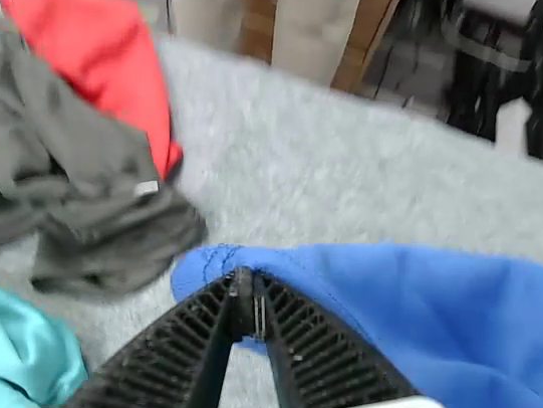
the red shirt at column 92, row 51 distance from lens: 43 cm
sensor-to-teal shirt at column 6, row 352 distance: 29 cm
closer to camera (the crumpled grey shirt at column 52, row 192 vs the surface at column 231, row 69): the crumpled grey shirt at column 52, row 192
